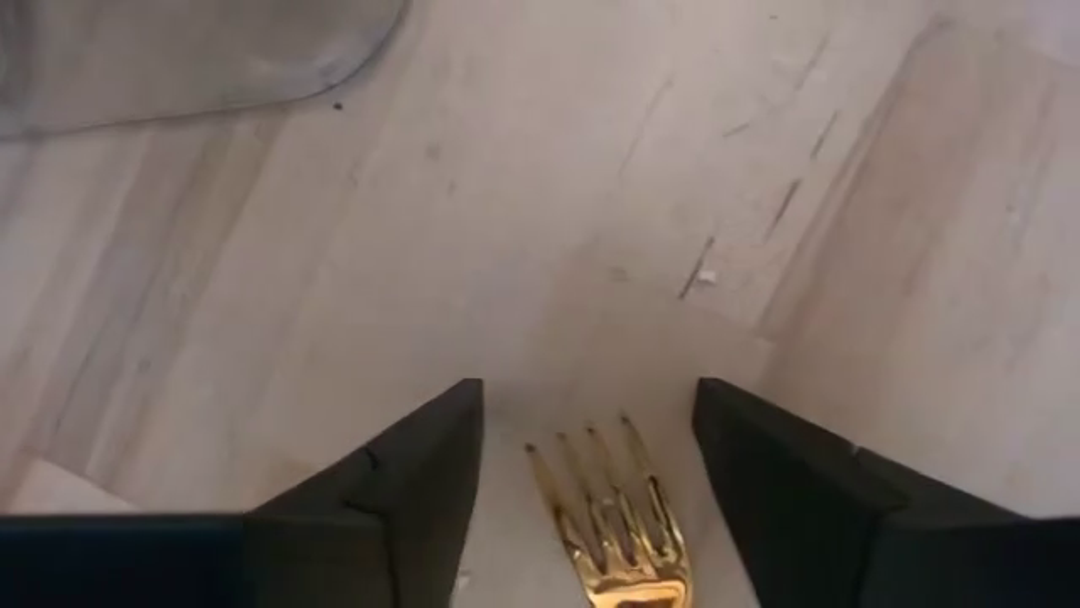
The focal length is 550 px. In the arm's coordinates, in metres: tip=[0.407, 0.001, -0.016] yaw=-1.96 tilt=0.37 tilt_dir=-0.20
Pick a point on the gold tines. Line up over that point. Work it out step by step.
Gold tines: pixel (620, 514)
Spot straight below the gripper: (595, 404)
Gap right in the picture ≈ 0.004 m
Gap up in the picture ≈ -0.020 m
Picture right, in the arm's axes = (cos(yaw), sin(yaw)) = (cos(-1.96), sin(-1.96)) = (-0.379, -0.925)
Picture up, in the arm's axes = (-sin(yaw), cos(yaw)) = (0.925, -0.379)
Move = gap right · picture right + gap up · picture up = 0.004 · (-0.379, -0.925) + (-0.020) · (0.925, -0.379) = (-0.020, 0.004) m
New position = tip + move = (0.407, 0.001) + (-0.020, 0.004) = (0.387, 0.005) m
Length of the move = √((-0.020)² + 0.004²) = 0.02040 m
Lined up to begin with (within 0.02 m)? 0.02040 ≥ 0.02, so no
